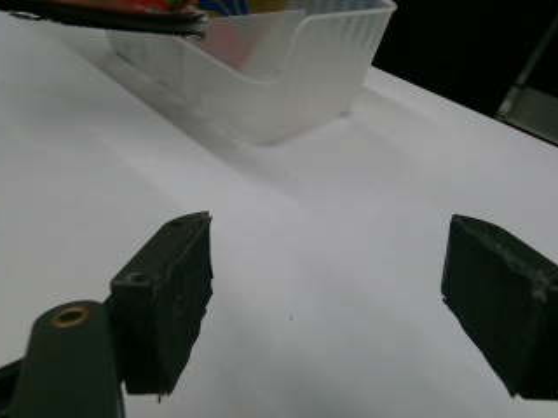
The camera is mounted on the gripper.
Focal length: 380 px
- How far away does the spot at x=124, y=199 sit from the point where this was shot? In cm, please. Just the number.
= 22
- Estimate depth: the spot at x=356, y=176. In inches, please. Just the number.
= 11
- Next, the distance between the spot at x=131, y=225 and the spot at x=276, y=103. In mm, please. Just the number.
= 119
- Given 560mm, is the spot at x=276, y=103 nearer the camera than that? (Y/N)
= Y.
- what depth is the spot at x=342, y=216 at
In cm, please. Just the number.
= 23
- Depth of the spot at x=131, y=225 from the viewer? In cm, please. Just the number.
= 20
